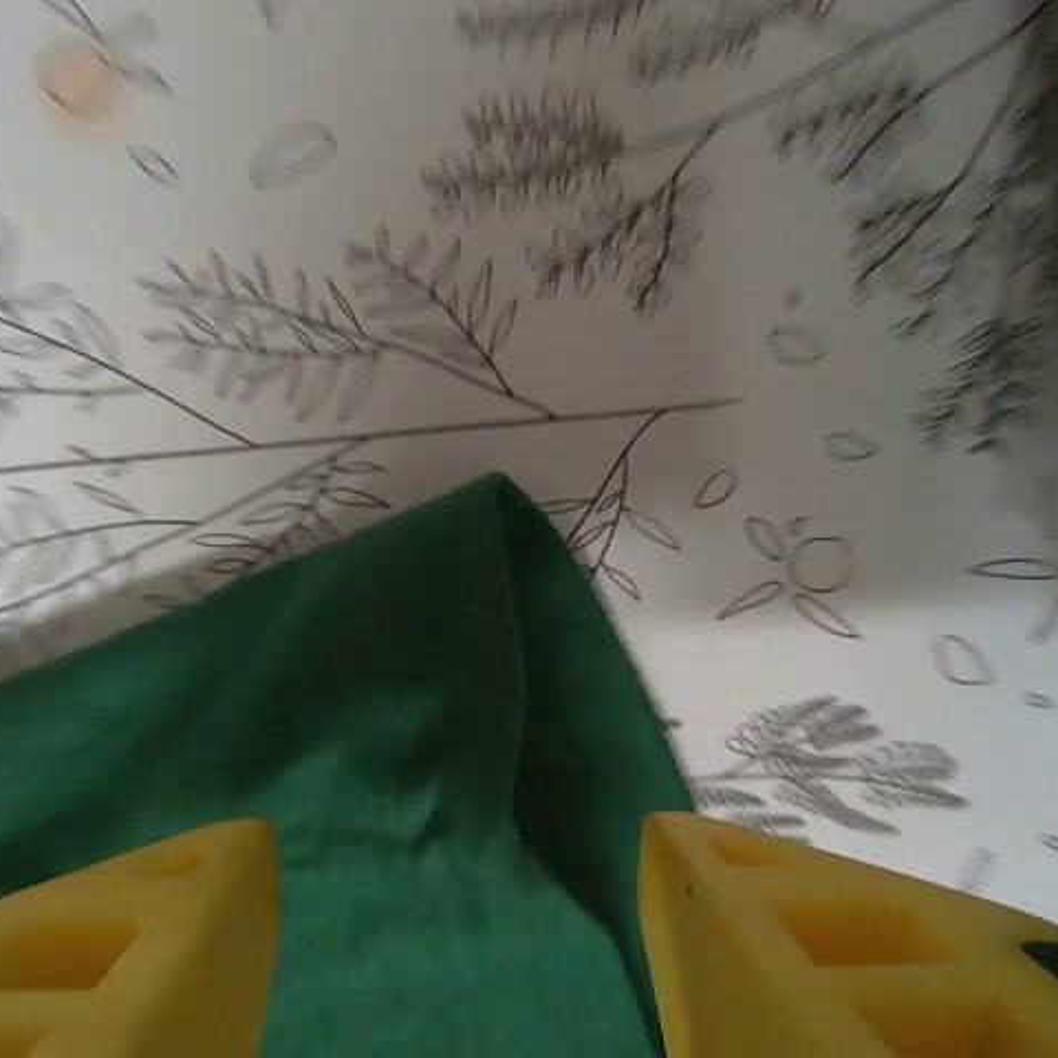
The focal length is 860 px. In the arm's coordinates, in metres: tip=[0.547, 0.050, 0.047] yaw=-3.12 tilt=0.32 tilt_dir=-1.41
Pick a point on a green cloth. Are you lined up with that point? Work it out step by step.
Green cloth: pixel (415, 695)
Going straight down, the gripper lands at: (465, 773)
Gap right in the image ~ -0.007 m
Gap up in the image ~ 0.010 m
Image right, in the arm's axes = (cos(yaw), sin(yaw)) = (cos(-3.12), sin(-3.12)) = (-1.000, -0.022)
Image up, in the arm's axes = (-sin(yaw), cos(yaw)) = (0.022, -1.000)
Move = gap right * image right + gap up * image up = -0.007 * (-1.000, -0.022) + 0.010 * (0.022, -1.000) = (0.007, -0.010) m
Target = tip + move = (0.547, 0.050) + (0.007, -0.010) = (0.554, 0.040) m
Distance to move = sqrt(0.007**2 + (-0.010)**2) = 0.012 m
Lined up (within 0.02 m)? 0.012 < 0.02, so yes
